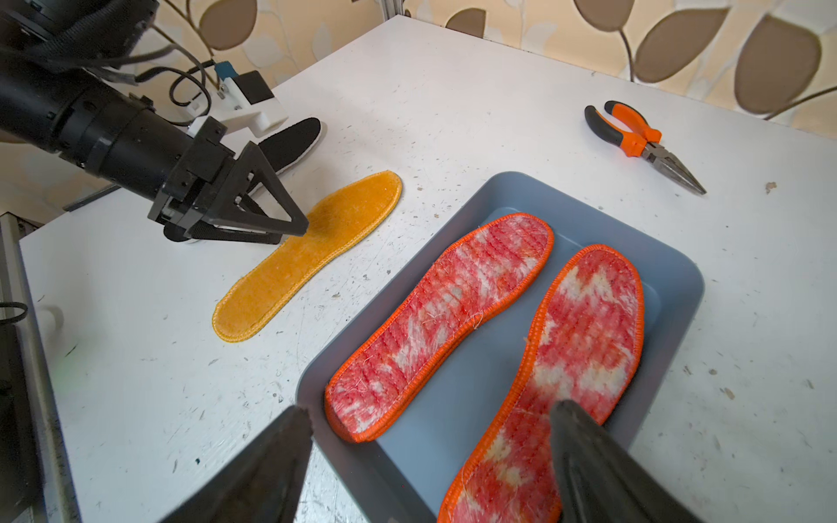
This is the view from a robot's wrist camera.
### Is the orange-yellow insole @ (347, 215) right of the gripper or left of it?
Left.

### Tell me how far the end effector's fingertips are from the red-speckled insole @ (489, 266). In cm, please.
18.2 centimeters.

### find the forward offset of the orange-yellow insole @ (347, 215) from the fingertips along the approach axis
In cm, please.
25.8 centimeters.

